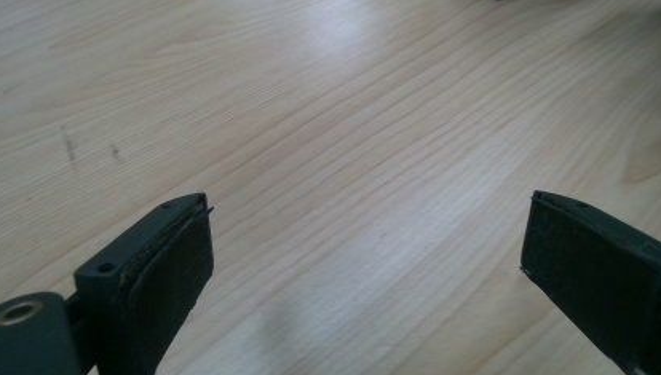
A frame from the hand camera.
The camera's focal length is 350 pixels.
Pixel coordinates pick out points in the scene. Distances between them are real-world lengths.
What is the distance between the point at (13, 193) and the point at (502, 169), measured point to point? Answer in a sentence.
The Euclidean distance from the point at (13, 193) to the point at (502, 169) measures 242 mm.
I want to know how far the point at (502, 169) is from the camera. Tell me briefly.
The point at (502, 169) is at a depth of 162 mm.
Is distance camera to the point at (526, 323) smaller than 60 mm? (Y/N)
N
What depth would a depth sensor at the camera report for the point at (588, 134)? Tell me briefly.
The depth of the point at (588, 134) is 169 mm.
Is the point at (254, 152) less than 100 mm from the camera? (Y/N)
N
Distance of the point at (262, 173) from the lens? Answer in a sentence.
The camera is separated from the point at (262, 173) by 170 mm.
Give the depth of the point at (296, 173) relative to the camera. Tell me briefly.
The point at (296, 173) sits 169 mm from the camera.
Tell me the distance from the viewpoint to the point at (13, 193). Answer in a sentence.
As far as I can tell, the point at (13, 193) is 174 mm from the camera.
